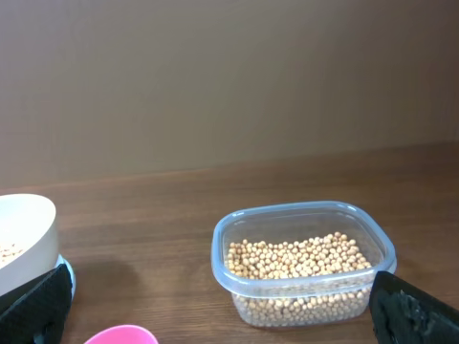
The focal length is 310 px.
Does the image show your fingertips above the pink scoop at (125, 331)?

Yes.

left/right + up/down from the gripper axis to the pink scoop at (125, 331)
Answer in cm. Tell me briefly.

It's 8 cm left and 17 cm down.

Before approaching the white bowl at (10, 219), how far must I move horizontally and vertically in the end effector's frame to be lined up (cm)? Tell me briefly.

Go 26 cm left and 14 cm down.

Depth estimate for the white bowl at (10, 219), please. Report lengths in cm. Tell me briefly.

The white bowl at (10, 219) sits 37 cm from the camera.

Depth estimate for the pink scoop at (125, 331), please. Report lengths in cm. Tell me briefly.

The depth of the pink scoop at (125, 331) is 27 cm.

